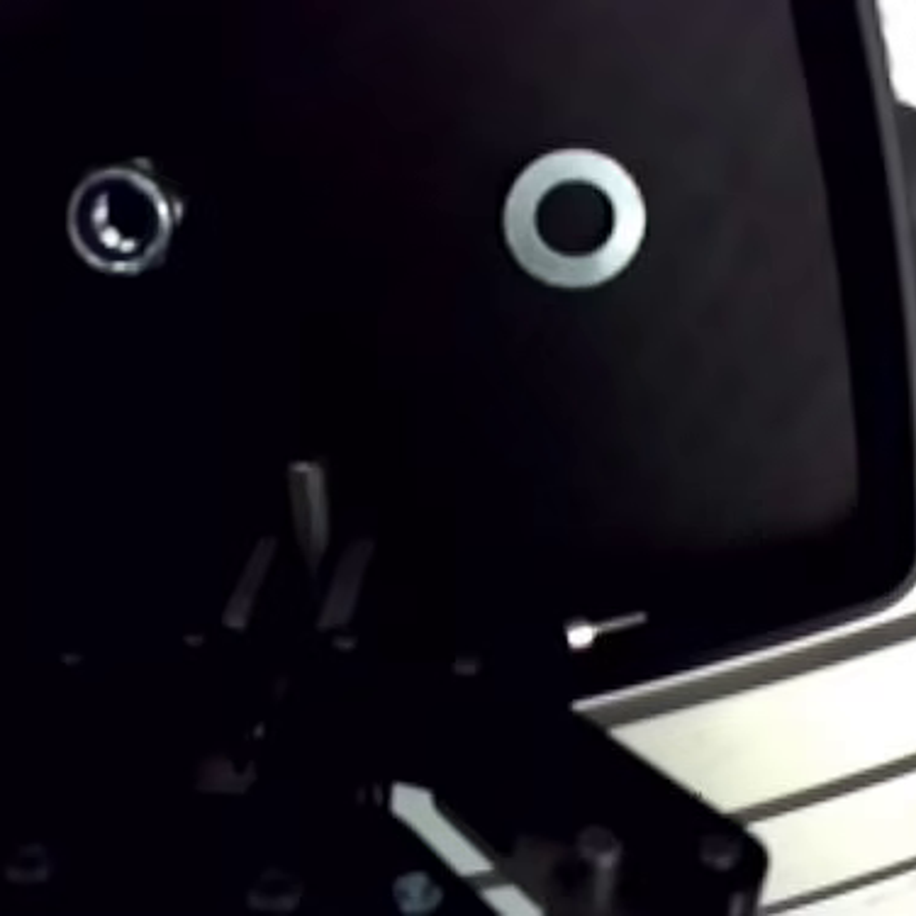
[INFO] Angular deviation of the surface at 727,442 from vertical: 89 degrees
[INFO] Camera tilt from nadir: 27 degrees
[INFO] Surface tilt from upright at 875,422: 27 degrees
